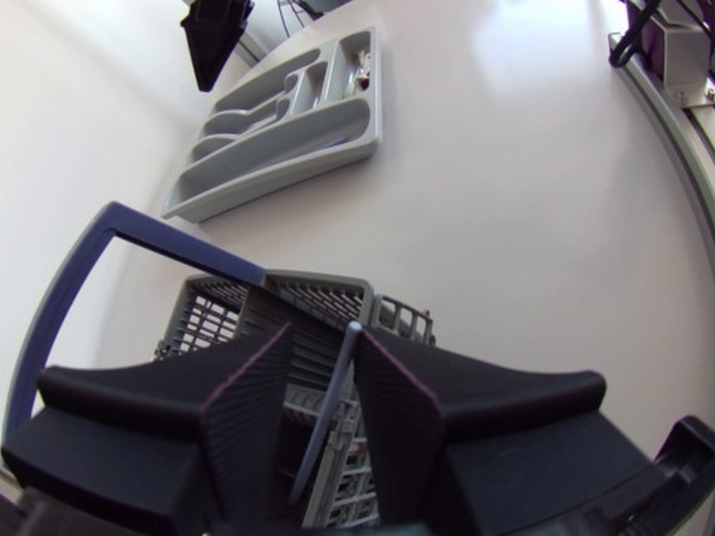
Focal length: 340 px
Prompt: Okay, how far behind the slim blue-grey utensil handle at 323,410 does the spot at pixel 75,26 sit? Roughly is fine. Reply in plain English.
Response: By about 333mm.

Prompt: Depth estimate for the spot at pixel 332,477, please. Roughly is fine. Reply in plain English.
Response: The spot at pixel 332,477 sits about 110mm away.

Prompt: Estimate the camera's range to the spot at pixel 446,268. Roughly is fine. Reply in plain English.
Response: I'd estimate 254mm.

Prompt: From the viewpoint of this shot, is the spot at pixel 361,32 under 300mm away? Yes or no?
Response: No.

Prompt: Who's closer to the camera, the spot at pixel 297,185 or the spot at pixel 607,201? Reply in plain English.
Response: The spot at pixel 607,201.

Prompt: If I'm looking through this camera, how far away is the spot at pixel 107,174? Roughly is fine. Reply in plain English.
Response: It's about 591mm away.

